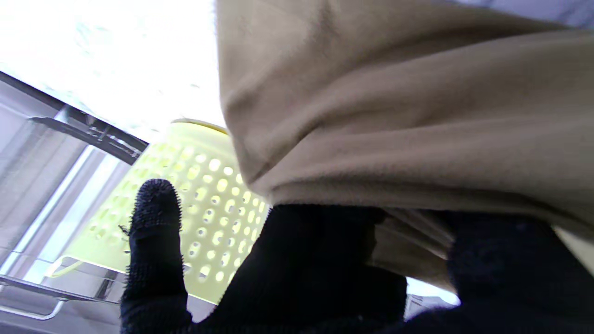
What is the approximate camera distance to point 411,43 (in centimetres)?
9.2

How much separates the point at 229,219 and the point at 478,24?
24.9cm

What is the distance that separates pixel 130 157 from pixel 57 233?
0.165m

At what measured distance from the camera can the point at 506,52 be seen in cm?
7.4

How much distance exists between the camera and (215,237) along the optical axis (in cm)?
26.3

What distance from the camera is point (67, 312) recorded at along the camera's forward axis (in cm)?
38.5

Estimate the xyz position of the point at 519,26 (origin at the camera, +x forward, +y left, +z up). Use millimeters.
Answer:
(86, -79, 50)

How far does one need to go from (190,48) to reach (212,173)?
131 millimetres

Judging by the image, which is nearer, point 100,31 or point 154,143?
point 100,31

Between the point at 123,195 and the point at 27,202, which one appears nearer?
the point at 123,195

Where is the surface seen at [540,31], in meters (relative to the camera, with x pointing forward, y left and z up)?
(0.087, -0.088, 0.049)

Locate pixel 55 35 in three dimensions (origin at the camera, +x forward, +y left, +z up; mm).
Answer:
(231, 217, 125)

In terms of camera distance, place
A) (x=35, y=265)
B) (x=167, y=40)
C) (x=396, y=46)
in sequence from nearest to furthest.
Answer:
(x=396, y=46) < (x=167, y=40) < (x=35, y=265)

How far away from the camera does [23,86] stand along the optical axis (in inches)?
15.27

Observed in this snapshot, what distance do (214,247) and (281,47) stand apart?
0.208 meters

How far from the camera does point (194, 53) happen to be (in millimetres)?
190

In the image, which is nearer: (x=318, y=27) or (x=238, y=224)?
(x=318, y=27)

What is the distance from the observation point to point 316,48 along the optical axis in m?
0.107

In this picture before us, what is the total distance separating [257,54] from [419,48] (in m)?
0.074

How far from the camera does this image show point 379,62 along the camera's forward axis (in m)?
0.099

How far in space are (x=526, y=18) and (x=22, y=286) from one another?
0.609 meters

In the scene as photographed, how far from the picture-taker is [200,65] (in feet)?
0.659

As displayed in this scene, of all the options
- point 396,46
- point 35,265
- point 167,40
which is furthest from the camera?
point 35,265
